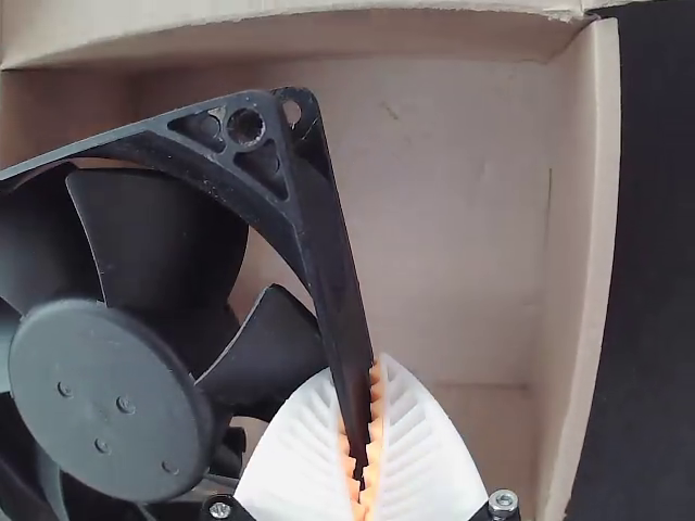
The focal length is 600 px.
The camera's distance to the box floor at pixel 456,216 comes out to 0.21 meters.
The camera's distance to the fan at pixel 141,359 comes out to 0.12 meters.
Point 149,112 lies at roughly 0.23 meters from the camera.
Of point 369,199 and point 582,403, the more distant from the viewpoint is point 369,199.
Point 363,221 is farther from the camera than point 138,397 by 0.10 meters.
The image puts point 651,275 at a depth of 0.20 meters.
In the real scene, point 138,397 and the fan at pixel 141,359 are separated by 0.01 meters, point to point.
